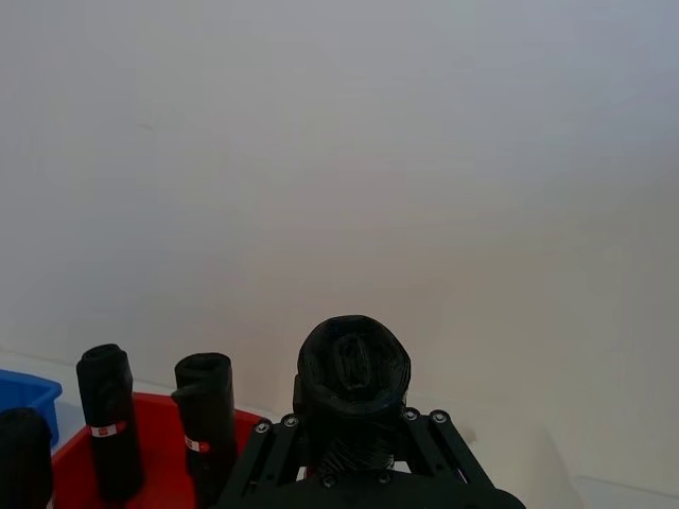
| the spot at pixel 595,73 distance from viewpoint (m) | 0.356 |
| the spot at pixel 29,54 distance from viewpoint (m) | 0.473 |
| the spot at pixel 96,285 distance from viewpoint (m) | 0.553 |
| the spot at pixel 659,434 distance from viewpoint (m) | 0.439 |
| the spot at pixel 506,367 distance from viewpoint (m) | 0.456 |
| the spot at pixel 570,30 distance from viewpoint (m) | 0.351 |
